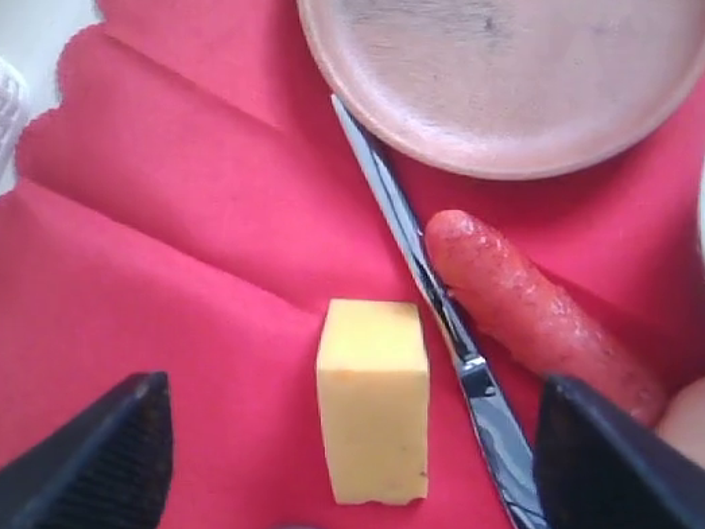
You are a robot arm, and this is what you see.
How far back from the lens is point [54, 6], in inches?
10.1
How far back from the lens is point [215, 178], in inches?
9.7
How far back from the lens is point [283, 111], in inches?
9.7
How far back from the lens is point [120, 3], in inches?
9.9
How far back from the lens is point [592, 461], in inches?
3.8
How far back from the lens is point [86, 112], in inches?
9.6
